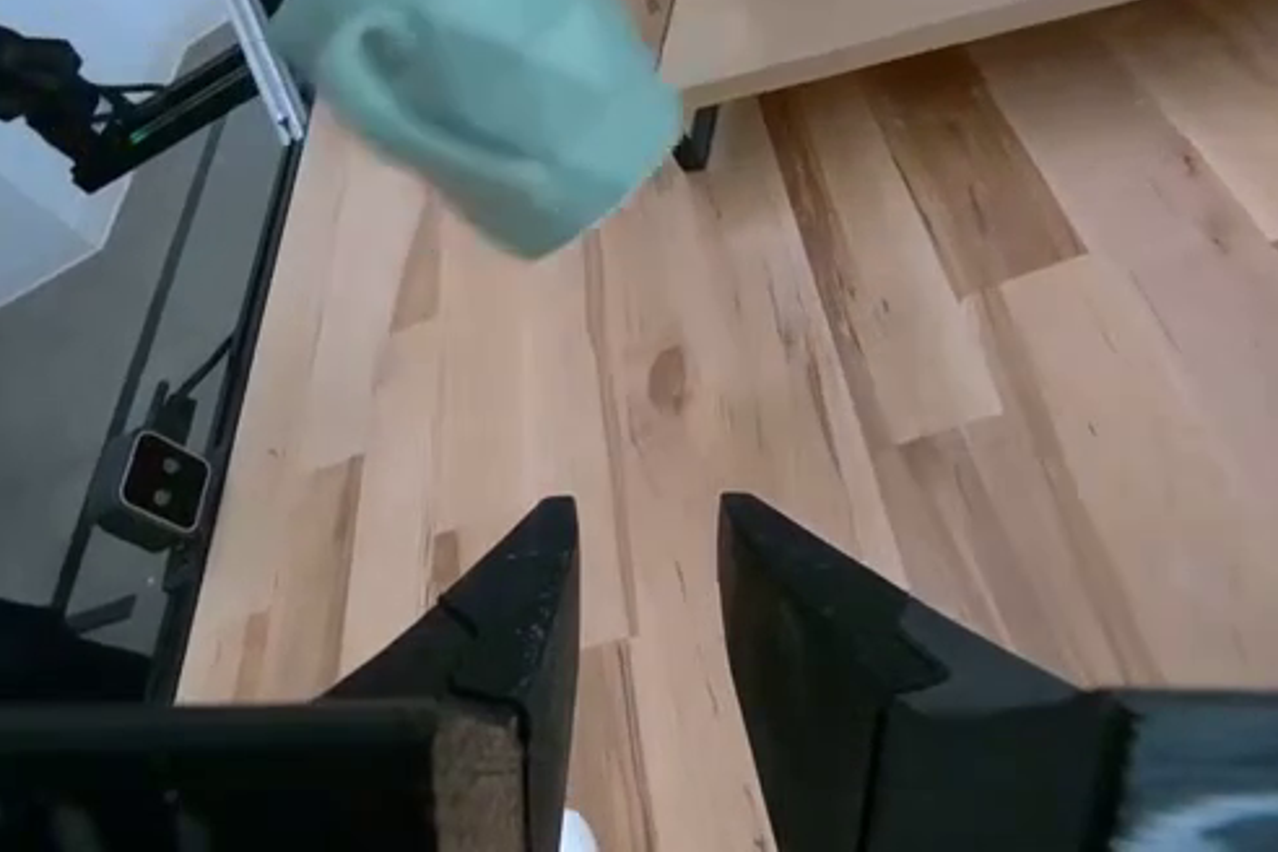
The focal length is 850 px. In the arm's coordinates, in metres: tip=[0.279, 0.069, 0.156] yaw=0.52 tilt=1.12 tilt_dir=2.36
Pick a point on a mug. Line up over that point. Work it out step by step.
Mug: at (450, 24)
Going straight down, the gripper lands at: (916, 807)
Error right in the image ≈ -0.041 m
Error up in the image ≈ 0.144 m
Image right, in the arm's axes = (cos(yaw), sin(yaw)) = (cos(0.52), sin(0.52)) = (0.868, 0.497)
Image up, in the arm's axes = (-sin(yaw), cos(yaw)) = (-0.497, 0.868)
Move = error right × image right + error up × image up = -0.041 × (0.868, 0.497) + 0.144 × (-0.497, 0.868) = (-0.107, 0.105) m
New position = tip + move = (0.279, 0.069) + (-0.107, 0.105) = (0.172, 0.174) m
Length of the move = √((-0.107)² + 0.105²) = 0.150 m
Already lined up (within 0.02 m)? 0.150 ≥ 0.02, so no
